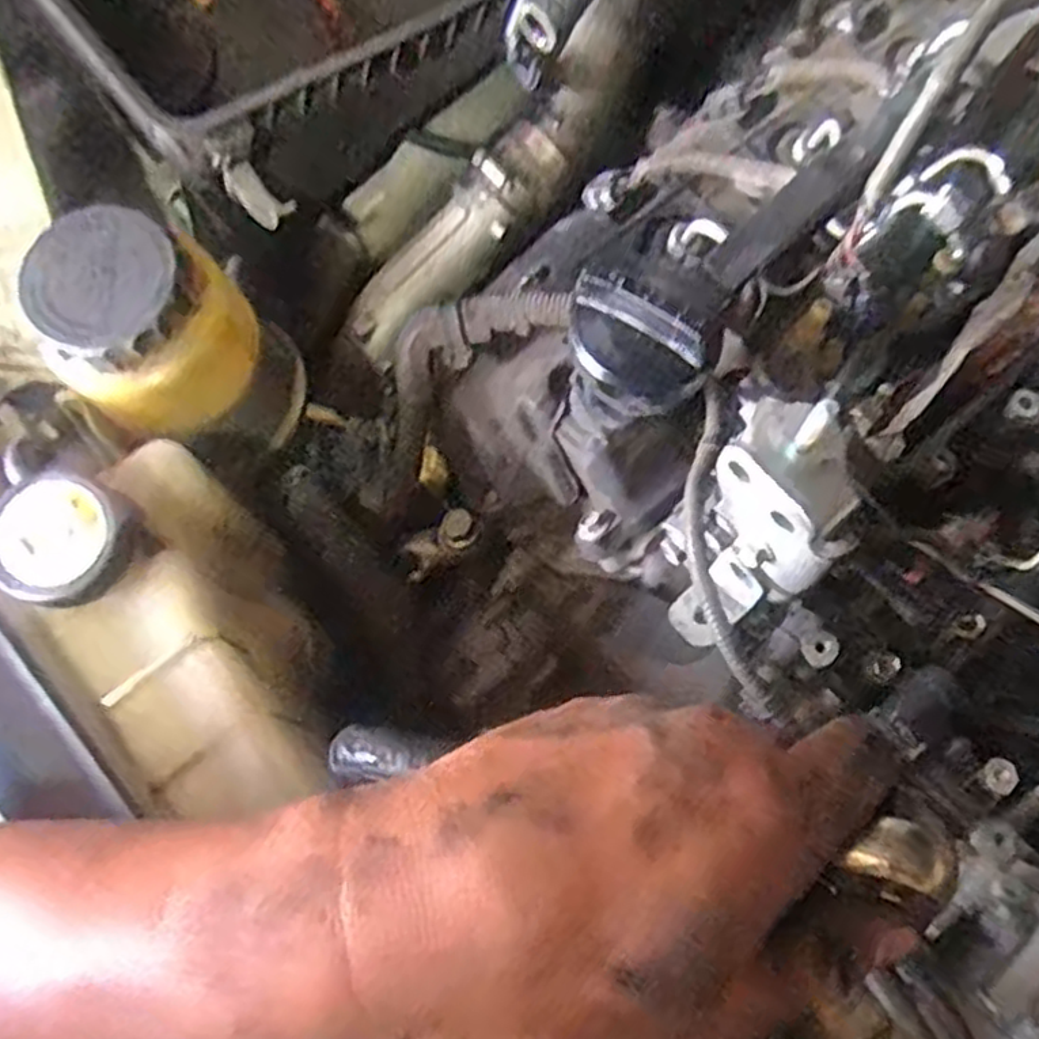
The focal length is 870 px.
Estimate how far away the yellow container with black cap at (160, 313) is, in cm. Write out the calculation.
Edges: (51, 221), (279, 448)
Actual size ≈ 14.6 cm
Size in the image = √((279 - 51)² + (448 - 221)²) = 322 px
Depth = focal length × actual size / size in the image = 870 × 14.6 / 322 = 39.4 cm
